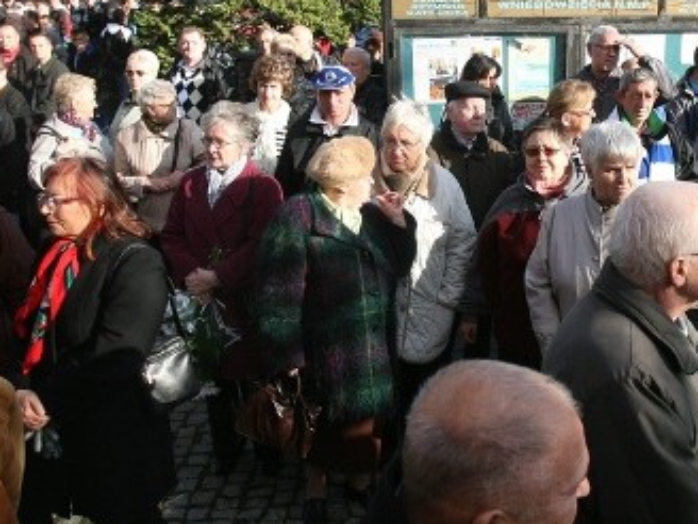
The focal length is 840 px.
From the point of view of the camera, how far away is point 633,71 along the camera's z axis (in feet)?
15.9

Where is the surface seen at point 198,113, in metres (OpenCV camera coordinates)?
(-1.19, -1.24, 7.29)

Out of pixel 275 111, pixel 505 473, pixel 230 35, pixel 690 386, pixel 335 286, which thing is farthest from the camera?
pixel 230 35

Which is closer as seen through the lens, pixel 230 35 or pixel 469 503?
pixel 469 503

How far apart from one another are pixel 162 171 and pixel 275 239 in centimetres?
201

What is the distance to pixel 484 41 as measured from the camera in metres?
7.34

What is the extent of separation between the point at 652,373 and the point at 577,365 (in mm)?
187

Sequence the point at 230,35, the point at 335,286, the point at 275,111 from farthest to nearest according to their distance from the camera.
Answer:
the point at 230,35, the point at 275,111, the point at 335,286

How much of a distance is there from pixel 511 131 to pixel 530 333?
107 inches

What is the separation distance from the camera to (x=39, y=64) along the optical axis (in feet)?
30.9

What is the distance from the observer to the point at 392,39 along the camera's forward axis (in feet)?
23.6

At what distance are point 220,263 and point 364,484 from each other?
4.27 ft

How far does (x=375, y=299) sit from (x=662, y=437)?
74.9 inches

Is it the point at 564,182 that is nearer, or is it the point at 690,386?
the point at 690,386

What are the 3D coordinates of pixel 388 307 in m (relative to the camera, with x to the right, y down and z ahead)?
(0.20, 0.20, 3.82)

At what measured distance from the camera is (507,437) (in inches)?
56.1

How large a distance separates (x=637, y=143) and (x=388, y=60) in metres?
4.31

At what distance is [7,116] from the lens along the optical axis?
656cm

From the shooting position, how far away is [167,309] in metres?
3.38

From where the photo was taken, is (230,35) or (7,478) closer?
(7,478)

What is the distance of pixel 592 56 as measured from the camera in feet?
21.8

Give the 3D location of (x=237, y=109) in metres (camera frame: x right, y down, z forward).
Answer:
(-0.56, -0.81, 4.61)

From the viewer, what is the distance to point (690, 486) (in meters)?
1.96
